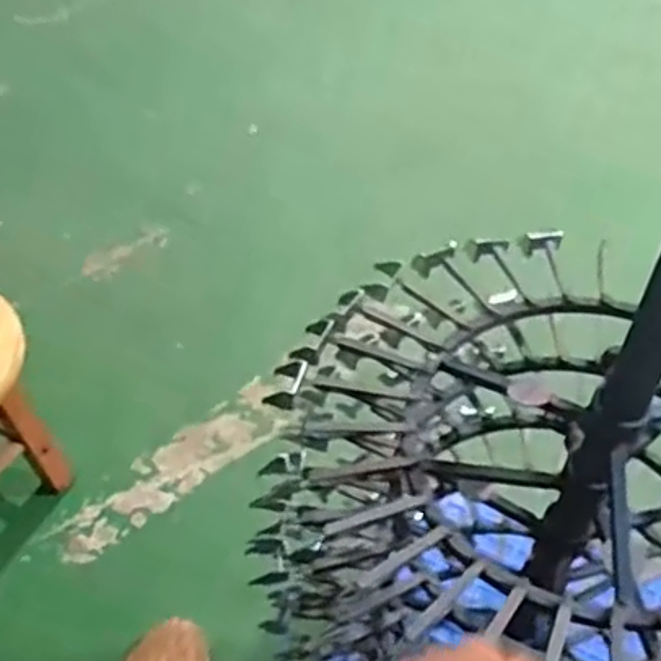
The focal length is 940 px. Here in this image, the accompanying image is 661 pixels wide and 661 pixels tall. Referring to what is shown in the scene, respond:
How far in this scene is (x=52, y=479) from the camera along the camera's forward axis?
1118 millimetres

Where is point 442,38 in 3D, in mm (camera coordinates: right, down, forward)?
(204, -511, 1776)

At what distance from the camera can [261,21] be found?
1.756m

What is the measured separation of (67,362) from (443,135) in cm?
75.2

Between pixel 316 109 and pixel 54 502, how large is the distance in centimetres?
85.4

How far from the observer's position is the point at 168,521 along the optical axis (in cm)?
111.8

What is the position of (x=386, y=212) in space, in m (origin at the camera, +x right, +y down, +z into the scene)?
(0.092, -0.181, 1.543)

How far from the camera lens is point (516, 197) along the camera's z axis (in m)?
1.597

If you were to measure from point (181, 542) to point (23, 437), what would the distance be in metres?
0.214

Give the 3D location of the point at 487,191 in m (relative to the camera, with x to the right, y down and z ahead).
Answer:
(0.263, -0.223, 1.598)

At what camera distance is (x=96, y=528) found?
1108 mm

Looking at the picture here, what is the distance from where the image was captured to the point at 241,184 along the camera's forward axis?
156.8 cm

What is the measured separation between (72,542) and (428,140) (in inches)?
36.66

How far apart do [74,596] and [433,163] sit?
93.4cm

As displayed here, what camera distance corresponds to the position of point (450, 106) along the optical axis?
1.707 m

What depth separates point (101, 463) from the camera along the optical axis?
1.284 metres

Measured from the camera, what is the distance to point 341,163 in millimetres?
1620
